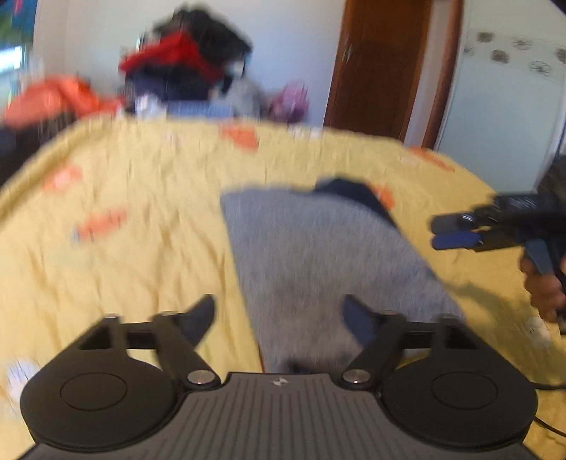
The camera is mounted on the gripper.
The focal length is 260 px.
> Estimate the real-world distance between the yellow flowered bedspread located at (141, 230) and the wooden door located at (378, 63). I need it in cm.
That's roughly 254.1 cm.
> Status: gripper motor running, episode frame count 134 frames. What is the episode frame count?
134 frames
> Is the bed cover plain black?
No, it is yellow with an orange and white pattern.
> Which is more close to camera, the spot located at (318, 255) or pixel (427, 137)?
the spot located at (318, 255)
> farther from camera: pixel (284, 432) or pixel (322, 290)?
The more distant is pixel (322, 290).
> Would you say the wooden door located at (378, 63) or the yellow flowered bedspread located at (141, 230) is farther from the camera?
The wooden door is farther.
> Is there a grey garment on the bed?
Yes, a grey garment is lying on the bed.
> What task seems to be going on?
A grey garment is being spread out or folded on a bed.
